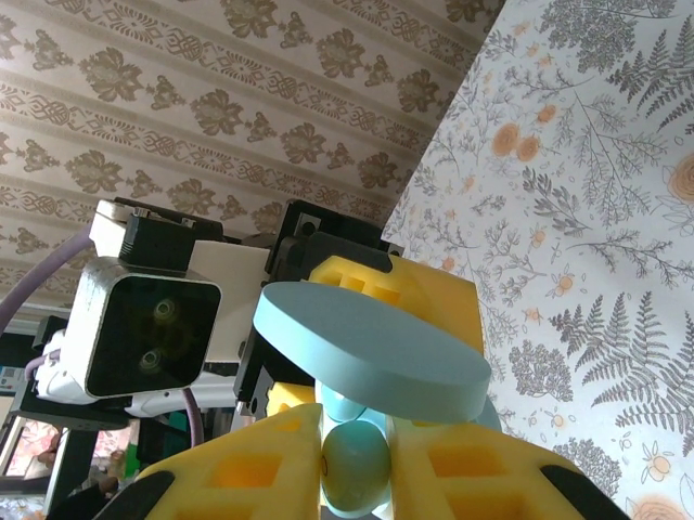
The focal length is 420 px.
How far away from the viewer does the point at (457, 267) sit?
523 mm

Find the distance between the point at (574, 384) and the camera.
360 mm

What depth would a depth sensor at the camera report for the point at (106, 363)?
130 mm

